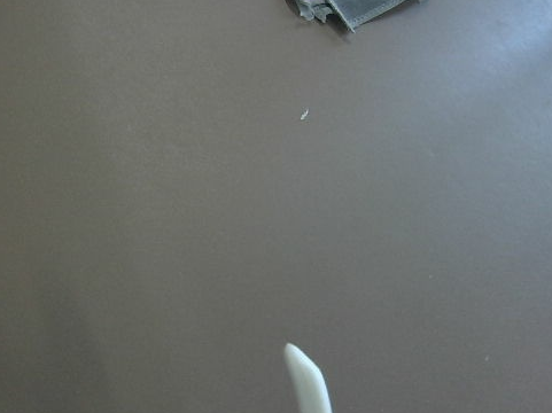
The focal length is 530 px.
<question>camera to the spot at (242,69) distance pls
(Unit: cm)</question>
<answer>33 centimeters</answer>
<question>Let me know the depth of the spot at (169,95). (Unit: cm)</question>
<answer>31 centimeters</answer>
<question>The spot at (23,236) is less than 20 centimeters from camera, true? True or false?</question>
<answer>False</answer>
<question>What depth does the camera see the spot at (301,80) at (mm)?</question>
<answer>347 millimeters</answer>
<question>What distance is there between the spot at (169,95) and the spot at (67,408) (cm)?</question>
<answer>17 centimeters</answer>
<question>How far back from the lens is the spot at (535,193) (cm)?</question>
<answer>38 centimeters</answer>
